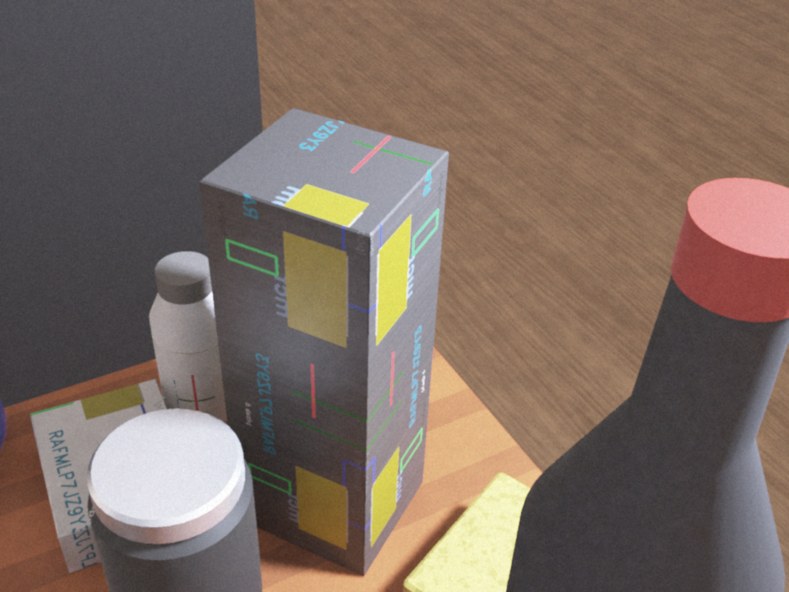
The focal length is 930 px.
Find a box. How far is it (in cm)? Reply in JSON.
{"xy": [327, 324], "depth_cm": 37.8}
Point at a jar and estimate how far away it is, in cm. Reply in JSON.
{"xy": [174, 506], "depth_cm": 37.5}
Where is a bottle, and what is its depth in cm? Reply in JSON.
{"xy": [186, 335], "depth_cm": 50.3}
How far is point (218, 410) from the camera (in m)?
0.545
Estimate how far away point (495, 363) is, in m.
1.770
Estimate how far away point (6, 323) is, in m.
0.806
